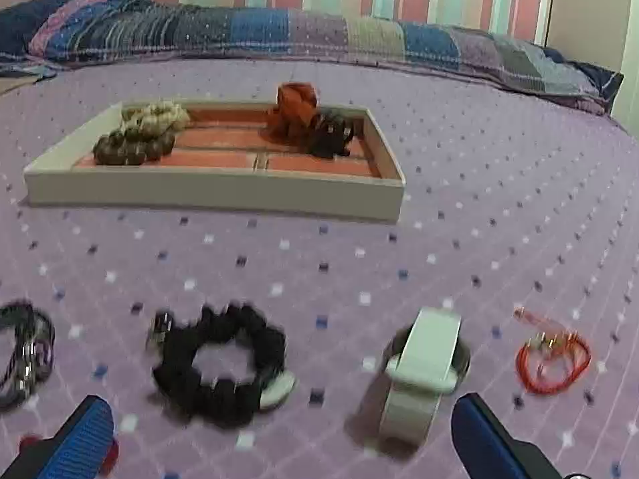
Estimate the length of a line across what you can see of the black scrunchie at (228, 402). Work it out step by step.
Physical size ~ 5.6 cm
Edges: (161, 362), (284, 367)
Apparent size = sqrt((284 - 161)**2 + (367 - 362)**2) = 123 px
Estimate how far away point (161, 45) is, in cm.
100.4
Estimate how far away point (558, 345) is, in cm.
20.8
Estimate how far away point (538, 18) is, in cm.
129.9
